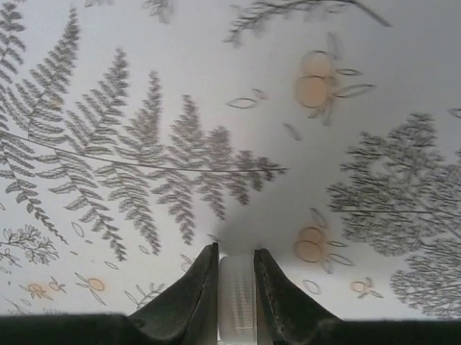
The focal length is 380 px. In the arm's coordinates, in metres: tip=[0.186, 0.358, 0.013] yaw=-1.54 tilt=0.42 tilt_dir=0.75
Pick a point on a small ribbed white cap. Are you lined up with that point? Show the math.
Small ribbed white cap: pixel (239, 299)
Going straight down, the gripper lands at: (238, 254)
Offset right in the picture ≈ 0.005 m
Offset up in the picture ≈ -0.011 m
Picture right, in the arm's axes = (cos(yaw), sin(yaw)) = (cos(-1.54), sin(-1.54)) = (0.031, -1.000)
Picture up, in the arm's axes = (-sin(yaw), cos(yaw)) = (1.000, 0.031)
Move = offset right × picture right + offset up × picture up = 0.005 × (0.031, -1.000) + (-0.011) × (1.000, 0.031) = (-0.011, -0.005) m
New position = tip + move = (0.186, 0.358) + (-0.011, -0.005) = (0.175, 0.353) m
Distance to move = √((-0.011)² + (-0.005)²) = 0.012 m
Lined up (within 0.02 m)? 0.012 < 0.02, so yes
